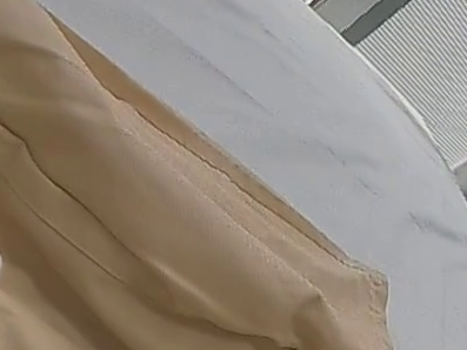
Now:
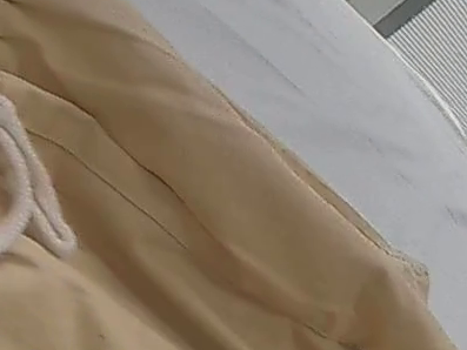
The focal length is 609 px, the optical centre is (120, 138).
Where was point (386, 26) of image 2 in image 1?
[355, 32]
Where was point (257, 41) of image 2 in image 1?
[214, 54]
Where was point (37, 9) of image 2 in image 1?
out of view
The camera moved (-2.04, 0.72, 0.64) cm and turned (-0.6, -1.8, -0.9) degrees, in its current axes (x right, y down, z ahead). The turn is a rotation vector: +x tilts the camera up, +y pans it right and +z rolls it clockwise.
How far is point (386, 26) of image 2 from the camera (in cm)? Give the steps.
Match in image 1: (355, 32)
Lens distortion: too large to triangulate
Estimated depth ~ 139.5 cm
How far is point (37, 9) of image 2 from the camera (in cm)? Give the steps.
Match in image 1: out of view, so can't triangulate
Estimated depth ~ 23.7 cm
